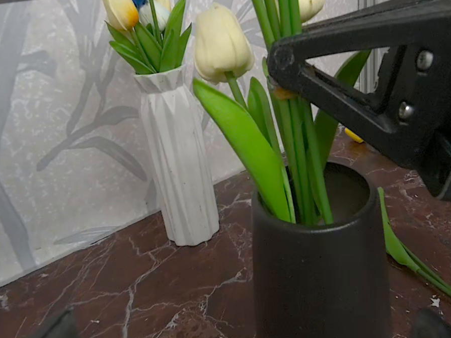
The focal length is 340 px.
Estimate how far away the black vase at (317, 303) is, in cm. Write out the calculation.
Real size ~ 7.2 cm
Endpoints: (255, 307), (388, 299)
Size in pixels = sqrt((388 - 255)**2 + (307 - 299)**2) = 133 px
Depth = focal length * real size / size in pixels = 340 * 7.2 / 133 = 18.4 cm
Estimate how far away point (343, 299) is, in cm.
16.6
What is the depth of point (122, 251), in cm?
51.4
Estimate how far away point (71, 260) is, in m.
0.511
